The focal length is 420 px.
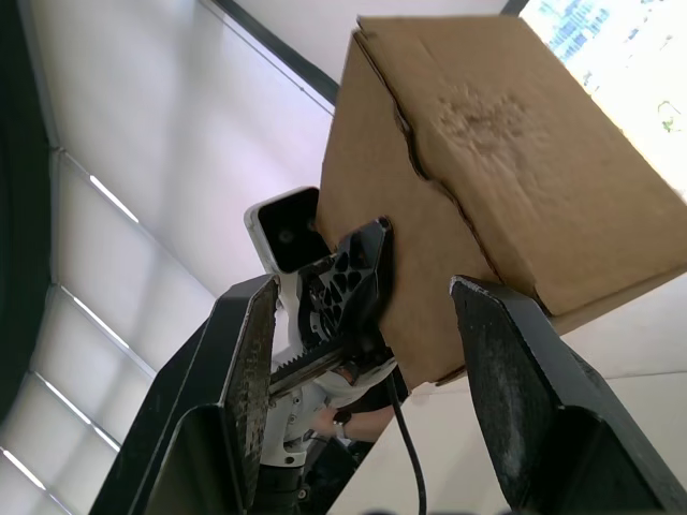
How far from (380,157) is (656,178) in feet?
0.25

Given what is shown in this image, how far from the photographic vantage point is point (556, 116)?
119 mm

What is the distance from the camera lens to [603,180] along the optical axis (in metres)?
0.11

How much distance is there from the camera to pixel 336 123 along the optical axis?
0.15m

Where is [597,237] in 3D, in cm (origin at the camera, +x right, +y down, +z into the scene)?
(6.2, -0.4, 10.2)

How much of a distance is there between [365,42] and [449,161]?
0.04m

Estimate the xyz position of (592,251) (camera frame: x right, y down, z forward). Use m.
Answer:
(0.060, -0.001, 0.100)

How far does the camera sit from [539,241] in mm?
98

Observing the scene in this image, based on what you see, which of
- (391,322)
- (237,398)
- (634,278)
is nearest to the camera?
(237,398)

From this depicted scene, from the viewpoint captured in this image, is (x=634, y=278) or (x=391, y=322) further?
(x=391, y=322)

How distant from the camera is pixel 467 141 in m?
0.11

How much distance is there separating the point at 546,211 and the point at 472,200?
0.060 ft

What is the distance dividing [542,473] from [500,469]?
0.037ft

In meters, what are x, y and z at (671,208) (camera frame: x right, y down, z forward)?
(0.086, -0.012, 0.109)

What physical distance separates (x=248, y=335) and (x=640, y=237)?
0.10 metres

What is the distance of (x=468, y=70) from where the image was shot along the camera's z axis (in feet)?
0.40

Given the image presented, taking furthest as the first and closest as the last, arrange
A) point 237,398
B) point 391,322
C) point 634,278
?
point 391,322 → point 634,278 → point 237,398

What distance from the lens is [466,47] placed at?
0.12 meters

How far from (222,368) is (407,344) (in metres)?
0.09

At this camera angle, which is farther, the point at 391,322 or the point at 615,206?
the point at 391,322

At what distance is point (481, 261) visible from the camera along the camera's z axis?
0.10m

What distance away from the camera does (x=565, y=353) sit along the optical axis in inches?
2.55
